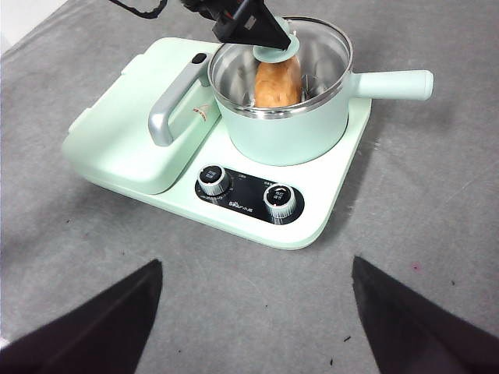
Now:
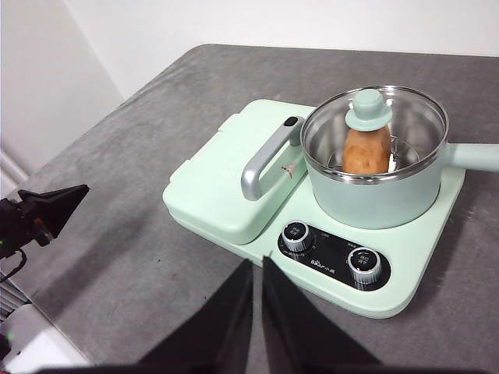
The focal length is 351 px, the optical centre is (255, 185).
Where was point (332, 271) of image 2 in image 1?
[250, 210]
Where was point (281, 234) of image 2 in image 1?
[198, 180]
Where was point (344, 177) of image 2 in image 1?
[256, 112]
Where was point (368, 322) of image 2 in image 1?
[287, 255]
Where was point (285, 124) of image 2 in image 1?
[193, 61]
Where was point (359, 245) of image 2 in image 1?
[274, 182]
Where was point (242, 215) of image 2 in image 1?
[153, 162]
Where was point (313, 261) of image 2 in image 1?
[231, 203]
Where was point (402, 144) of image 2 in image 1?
[312, 79]
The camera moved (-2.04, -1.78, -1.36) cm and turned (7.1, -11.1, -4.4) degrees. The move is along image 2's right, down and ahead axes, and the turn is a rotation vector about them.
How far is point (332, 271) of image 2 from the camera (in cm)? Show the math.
Same point in image 1: (250, 210)
Lens distortion: small
Corrected for the turn = (250, 210) rotated by (-7.1, 11.1, 4.4) degrees = (316, 257)
Disparity in x = 316 − 332 = -16 px
Pixels from centre = 316 − 255 = 61 px
Depth = (focal length × move right − pixels from centre × move ahead) ÷ disparity = (351 × (-2.04) − 61 × (-1.36)) ÷ (-16) = (-716.04 − (-82.96)) ÷ (-16) = -633.08 ÷ (-16) = 39.6 cm
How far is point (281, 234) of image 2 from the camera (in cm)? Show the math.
Same point in image 1: (198, 180)
Lens distortion: small
Corrected for the turn = (198, 180) rotated by (-7.1, 11.1, 4.4) degrees = (265, 222)
Disparity in x = 265 − 281 = -16 px
Pixels from centre = 265 − 255 = 10 px
Depth = (focal length × move right − pixels from centre × move ahead) ÷ disparity = (351 × (-2.04) − 10 × (-1.36)) ÷ (-16) = (-716.04 − (-13.6)) ÷ (-16) = -702.44 ÷ (-16) = 43.9 cm
